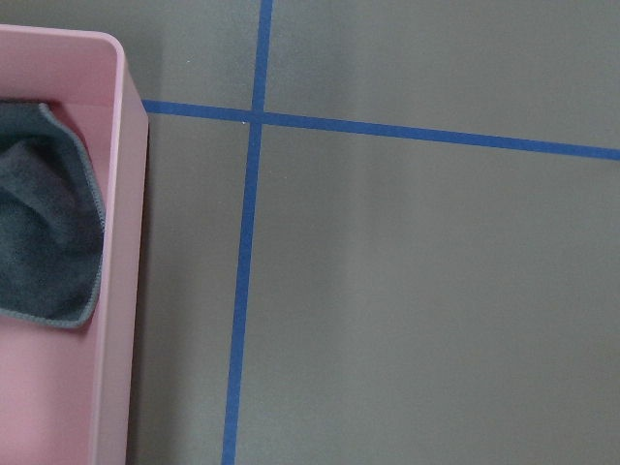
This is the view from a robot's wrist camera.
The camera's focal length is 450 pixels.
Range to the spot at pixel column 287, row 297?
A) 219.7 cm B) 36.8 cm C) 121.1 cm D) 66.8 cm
B

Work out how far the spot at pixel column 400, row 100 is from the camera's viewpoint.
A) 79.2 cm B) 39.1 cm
B

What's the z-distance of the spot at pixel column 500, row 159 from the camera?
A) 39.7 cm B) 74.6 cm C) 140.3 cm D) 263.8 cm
A

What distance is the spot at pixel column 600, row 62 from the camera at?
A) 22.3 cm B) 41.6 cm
B

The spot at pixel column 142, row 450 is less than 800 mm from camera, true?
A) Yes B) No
A

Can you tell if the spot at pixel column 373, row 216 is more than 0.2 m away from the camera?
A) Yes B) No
A

